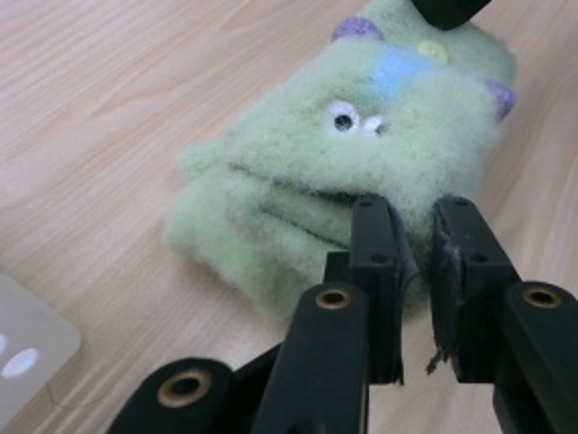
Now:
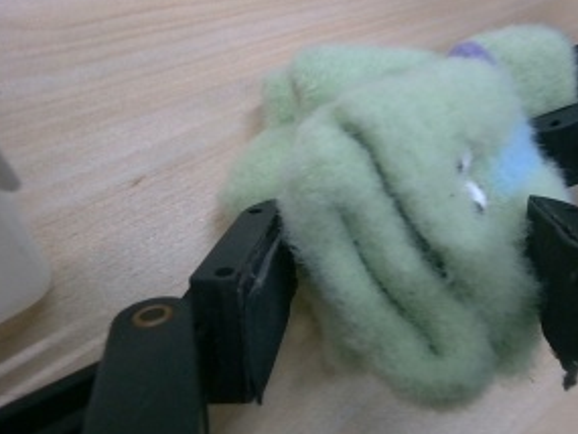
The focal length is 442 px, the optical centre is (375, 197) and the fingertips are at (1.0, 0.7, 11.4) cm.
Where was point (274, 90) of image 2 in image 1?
[186, 163]
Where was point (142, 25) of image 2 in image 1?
[95, 166]
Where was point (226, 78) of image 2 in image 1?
[156, 174]
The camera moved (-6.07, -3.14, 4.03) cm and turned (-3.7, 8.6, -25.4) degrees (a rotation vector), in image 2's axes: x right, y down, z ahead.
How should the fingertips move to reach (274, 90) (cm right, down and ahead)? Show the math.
In image 1: (186, 163)
Lens distortion: small
With the camera's turn undone = (186, 163) rotated by (3.7, -8.6, 25.4) degrees = (144, 31)
Parallax in x = 144 − 274 = -130 px
Pixels from centre = 144 − 375 = -231 px
Depth = (focal length × move right − pixels from centre × move ahead) ÷ parallax = (442 × (-6.07) − (-231) × 4.03) ÷ (-130) = (-2682.94 − (-930.93)) ÷ (-130) = -1752.01 ÷ (-130) = 13.5 cm
Right of the camera = (x − centre x) × depth ÷ focal length = (274 − 375) × 13.5 ÷ 442 = -3.1 cm
Down from the camera = (y − centre y) × depth ÷ focal length = (90 − 197) × 13.5 ÷ 442 = -3.3 cm
From the fingertips = (right, down, depth) − fingertips = (-3.1, -3.3, 13.5) − (1.0, 0.7, 11.4) = (-4.1, -4.0, 2.1) cm
Between the fingers? no
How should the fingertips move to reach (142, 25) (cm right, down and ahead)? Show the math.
In image 1: (95, 166)
Lens distortion: small
With the camera's turn undone = (95, 166) rotated by (3.7, -8.6, 25.4) degrees = (42, -16)
Parallax in x = 42 − 142 = -100 px
Pixels from centre = 42 − 375 = -333 px
Depth = (focal length × move right − pixels from centre × move ahead) ÷ parallax = (442 × (-6.07) − (-333) × 4.03) ÷ (-100) = (-2682.94 − (-1341.99)) ÷ (-100) = -1340.95 ÷ (-100) = 13.4 cm
Right of the camera = (x − centre x) × depth ÷ focal length = (142 − 375) × 13.4 ÷ 442 = -7.1 cm
Down from the camera = (y − centre y) × depth ÷ focal length = (25 − 197) × 13.4 ÷ 442 = -5.2 cm
From the fingertips = (right, down, depth) − fingertips = (-7.1, -5.2, 13.4) − (1.0, 0.7, 11.4) = (-8.1, -5.9, 2.0) cm
Between the fingers? no
